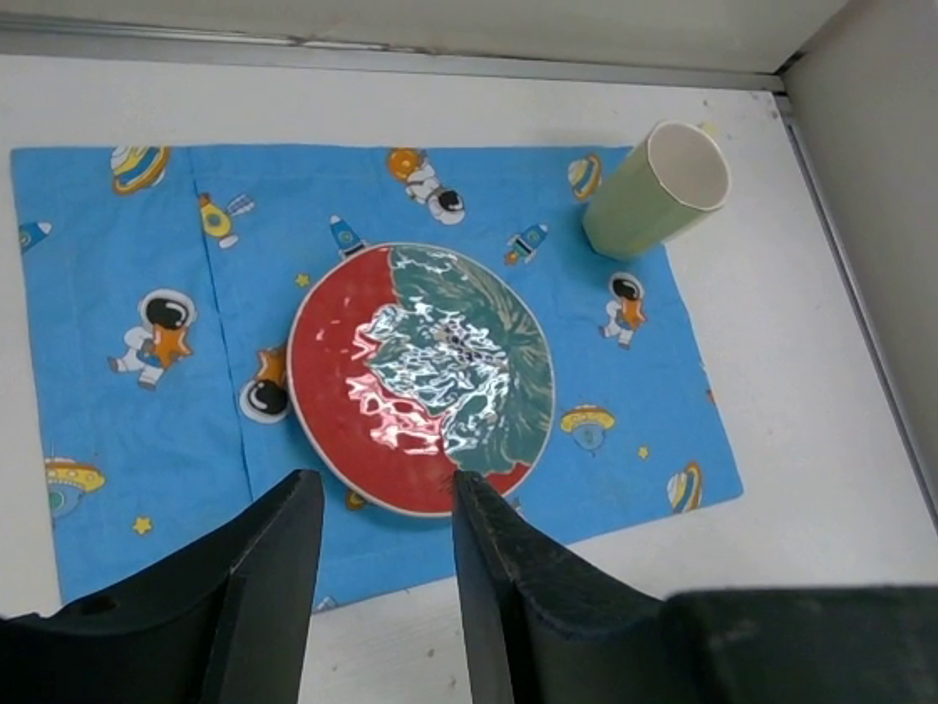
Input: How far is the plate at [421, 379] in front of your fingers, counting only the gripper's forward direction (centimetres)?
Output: It's 25.9 centimetres.
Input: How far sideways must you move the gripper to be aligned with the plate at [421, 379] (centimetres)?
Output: For the plate at [421, 379]: 1.7 centimetres to the right.
